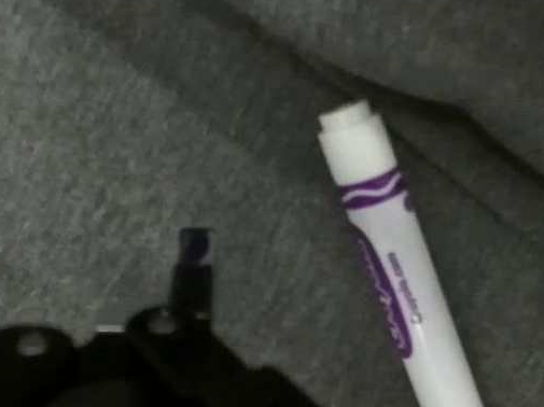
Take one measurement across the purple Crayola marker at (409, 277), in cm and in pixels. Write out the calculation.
Real size ≈ 1.4 cm
Edge pixels: (377, 289), (434, 269)
Size in pixels = √((434 − 377)² + (289 − 269)²) = 60 px
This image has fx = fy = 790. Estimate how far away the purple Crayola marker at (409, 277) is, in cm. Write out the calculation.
Distance = focal length × real size / size in pixels = 790 × 1.4 / 60 = 18.4 cm
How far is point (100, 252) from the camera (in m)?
0.20
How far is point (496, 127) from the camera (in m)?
0.17
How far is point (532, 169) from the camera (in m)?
0.19
